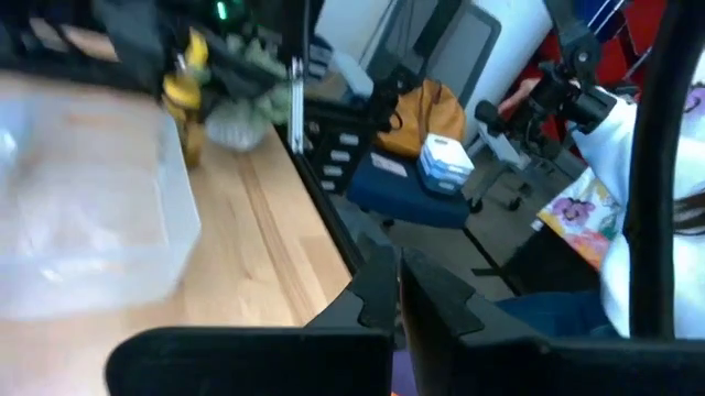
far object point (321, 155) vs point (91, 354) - Point (321, 155)
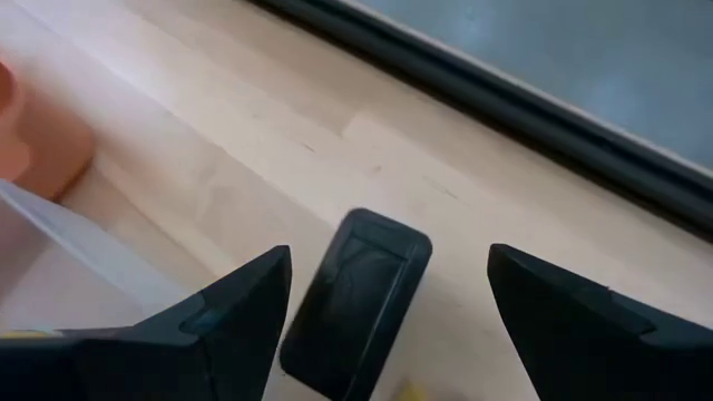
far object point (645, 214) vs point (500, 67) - Point (500, 67)
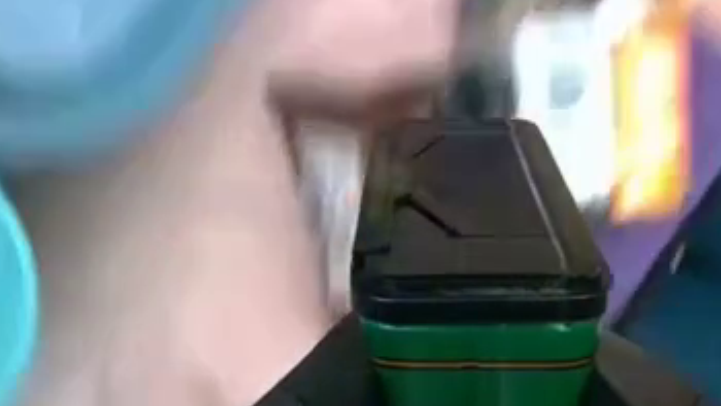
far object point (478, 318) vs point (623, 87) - Point (623, 87)
